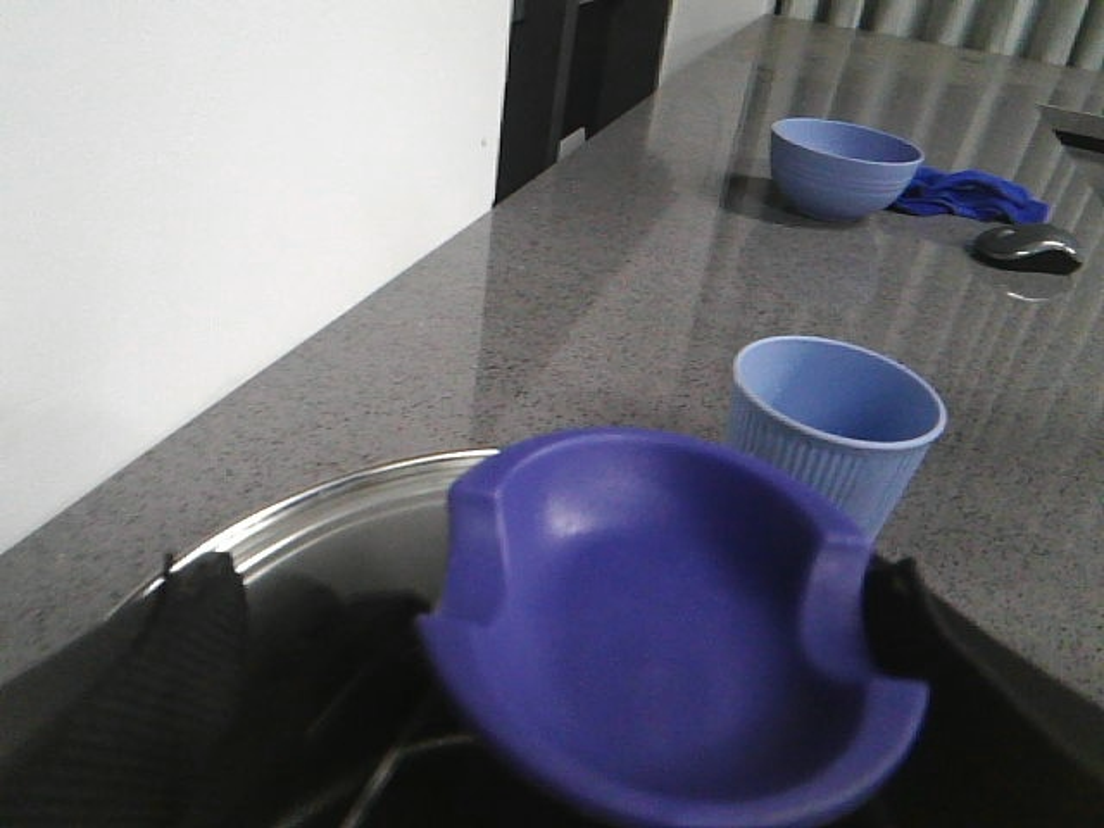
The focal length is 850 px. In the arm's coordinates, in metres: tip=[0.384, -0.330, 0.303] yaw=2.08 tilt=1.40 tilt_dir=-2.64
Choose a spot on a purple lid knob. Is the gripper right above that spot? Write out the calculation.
Purple lid knob: pixel (671, 637)
Going straight down, the gripper lands at: (550, 621)
Gap right in the picture ≈ 0.014 m
Gap up in the picture ≈ -0.007 m
Picture right, in the arm's axes = (cos(yaw), sin(yaw)) = (cos(2.08), sin(2.08)) = (-0.487, 0.873)
Picture up, in the arm's axes = (-sin(yaw), cos(yaw)) = (-0.873, -0.487)
Move = gap right × picture right + gap up × picture up = 0.014 × (-0.487, 0.873) + (-0.007) × (-0.873, -0.487) = (-0.001, 0.016) m
Goal = tip + move = (0.384, -0.330) + (-0.001, 0.016) = (0.383, -0.314) m
Distance to move = √((-0.001)² + 0.016²) = 0.016 m
Lined up (within 0.02 m)? 0.016 < 0.02, so yes
